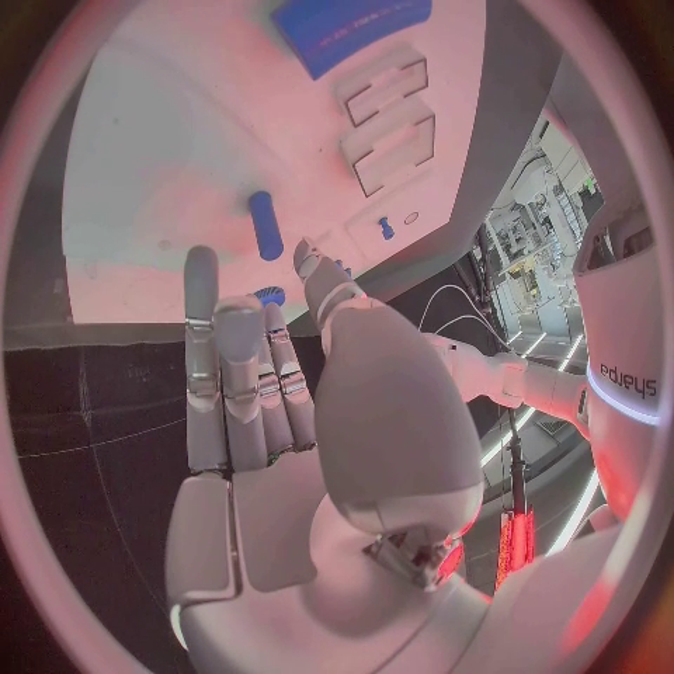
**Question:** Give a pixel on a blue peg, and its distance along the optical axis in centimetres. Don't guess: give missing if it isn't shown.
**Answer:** <264, 226>, 11.0 cm

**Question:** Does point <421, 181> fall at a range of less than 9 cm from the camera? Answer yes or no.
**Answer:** no

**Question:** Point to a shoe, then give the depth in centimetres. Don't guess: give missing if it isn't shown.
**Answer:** missing

